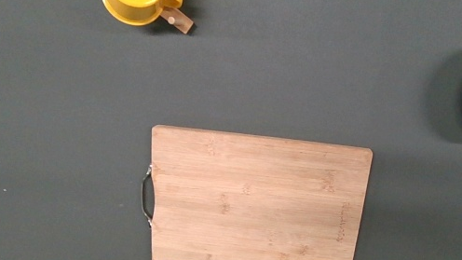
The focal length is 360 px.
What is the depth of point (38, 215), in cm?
60.6
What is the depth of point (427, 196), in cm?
55.6
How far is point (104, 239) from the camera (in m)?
0.611
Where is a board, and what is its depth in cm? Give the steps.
Pixel: (251, 206)
Edge pixels: (154, 194), (360, 219)
Apparent span = √((360 - 154)² + (219 - 194)²) = 208 px
Actual span ≈ 32.4 cm
Distance = focal length × actual span / apparent span = 360 × 32.4 / 208 = 56.1 cm
